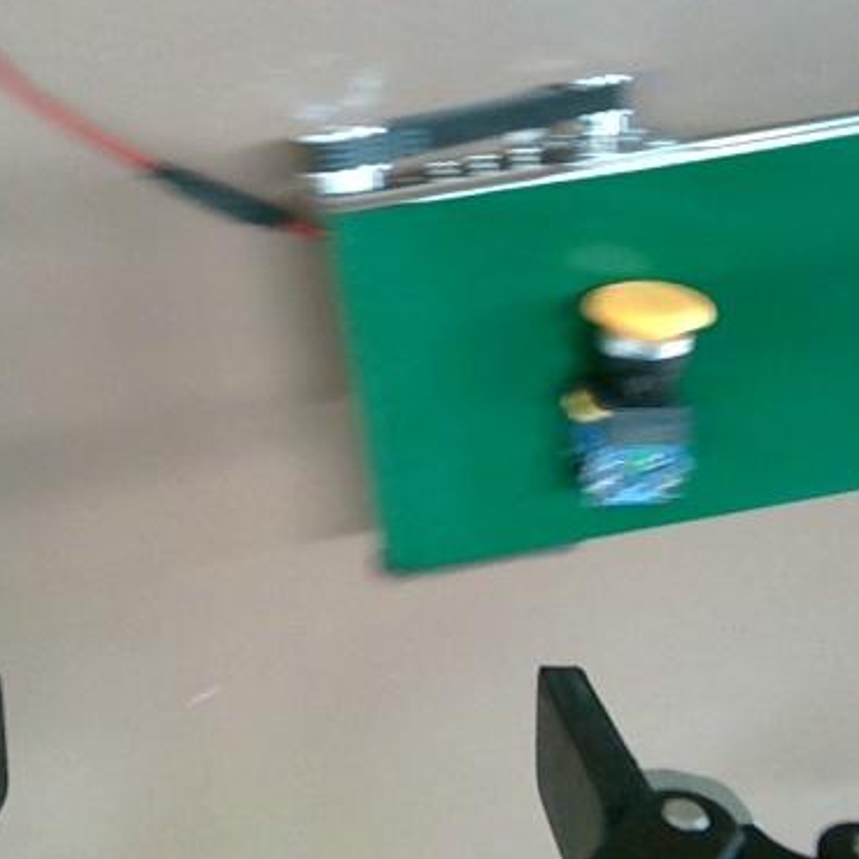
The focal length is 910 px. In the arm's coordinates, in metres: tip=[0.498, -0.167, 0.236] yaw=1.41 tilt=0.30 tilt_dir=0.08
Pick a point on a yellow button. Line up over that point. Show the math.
Yellow button: pixel (629, 310)
Going straight down, the gripper lands at: (266, 288)
Error right in the picture: about 0.129 m
Error up in the picture: about 0.012 m (measured parallel to the ground, though from here the point appears below the landing spot)
Picture right, in the arm's axes = (cos(yaw), sin(yaw)) = (cos(1.41), sin(1.41)) = (0.160, 0.987)
Picture up, in the arm's axes = (-sin(yaw), cos(yaw)) = (-0.987, 0.160)
Move = error right * picture right + error up * picture up = 0.129 * (0.160, 0.987) + 0.012 * (-0.987, 0.160) = (0.009, 0.129) m
Target = tip + move = (0.498, -0.167) + (0.009, 0.129) = (0.507, -0.038) m
Distance to move = sqrt(0.009^2 + 0.129^2) = 0.129 m
Lined up before moving (within 0.02 m)? 0.129 >= 0.02, so no
